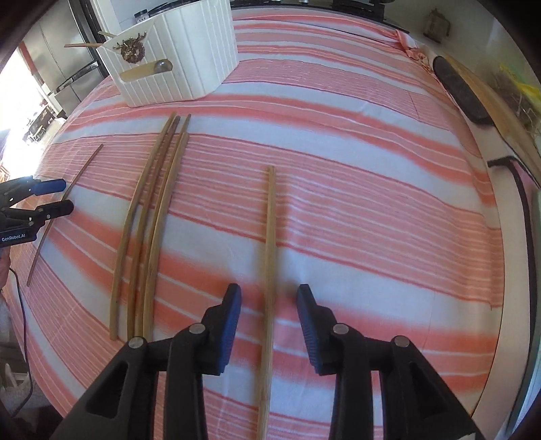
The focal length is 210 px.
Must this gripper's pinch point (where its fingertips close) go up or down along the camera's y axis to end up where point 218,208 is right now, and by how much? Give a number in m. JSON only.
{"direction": "up", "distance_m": 0.055}

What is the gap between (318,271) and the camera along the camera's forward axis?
0.127 meters

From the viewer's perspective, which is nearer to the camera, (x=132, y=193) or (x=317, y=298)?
(x=317, y=298)

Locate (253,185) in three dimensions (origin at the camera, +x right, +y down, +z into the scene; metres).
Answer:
(-0.010, -0.036, 0.151)

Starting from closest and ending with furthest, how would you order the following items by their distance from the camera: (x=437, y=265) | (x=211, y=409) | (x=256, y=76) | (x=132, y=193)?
(x=211, y=409) → (x=437, y=265) → (x=132, y=193) → (x=256, y=76)

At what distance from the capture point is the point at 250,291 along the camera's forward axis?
0.412ft

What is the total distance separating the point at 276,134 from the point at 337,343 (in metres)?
0.164

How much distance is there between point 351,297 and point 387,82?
0.972 feet

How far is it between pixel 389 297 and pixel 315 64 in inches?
11.82

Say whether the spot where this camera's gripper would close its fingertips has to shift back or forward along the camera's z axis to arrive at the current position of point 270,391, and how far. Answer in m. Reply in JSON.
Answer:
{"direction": "back", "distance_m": 0.027}

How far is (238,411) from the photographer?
9.7 cm

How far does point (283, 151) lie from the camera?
161 millimetres

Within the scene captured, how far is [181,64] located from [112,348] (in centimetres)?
27.6

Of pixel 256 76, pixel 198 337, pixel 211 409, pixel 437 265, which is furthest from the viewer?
pixel 256 76

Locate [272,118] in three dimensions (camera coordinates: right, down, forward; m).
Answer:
(0.005, -0.110, 0.176)

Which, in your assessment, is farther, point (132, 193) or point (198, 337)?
point (132, 193)

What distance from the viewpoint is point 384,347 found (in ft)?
0.223

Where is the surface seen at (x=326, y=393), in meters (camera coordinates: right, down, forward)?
(0.037, 0.100, 0.098)

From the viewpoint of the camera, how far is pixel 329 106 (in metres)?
0.180

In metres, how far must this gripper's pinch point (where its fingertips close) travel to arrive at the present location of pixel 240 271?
0.022

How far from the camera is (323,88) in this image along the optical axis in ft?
0.631

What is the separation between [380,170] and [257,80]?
183mm

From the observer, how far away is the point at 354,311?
0.381 ft

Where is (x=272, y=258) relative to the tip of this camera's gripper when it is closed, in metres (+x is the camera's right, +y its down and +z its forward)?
(0.002, -0.021, 0.002)

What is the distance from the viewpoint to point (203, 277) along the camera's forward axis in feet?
0.427

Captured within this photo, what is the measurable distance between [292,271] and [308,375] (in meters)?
0.068

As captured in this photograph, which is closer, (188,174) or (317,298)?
(317,298)
